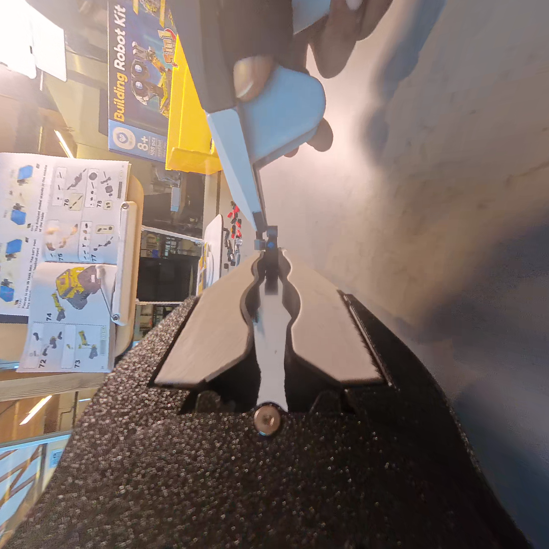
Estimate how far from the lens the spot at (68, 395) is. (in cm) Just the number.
393.8
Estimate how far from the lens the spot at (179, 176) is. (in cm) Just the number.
172.7
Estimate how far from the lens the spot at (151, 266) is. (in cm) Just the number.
217.8
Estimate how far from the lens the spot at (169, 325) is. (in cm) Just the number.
8.2
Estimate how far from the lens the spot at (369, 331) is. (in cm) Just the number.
8.0
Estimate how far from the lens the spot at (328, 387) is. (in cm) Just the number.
6.5
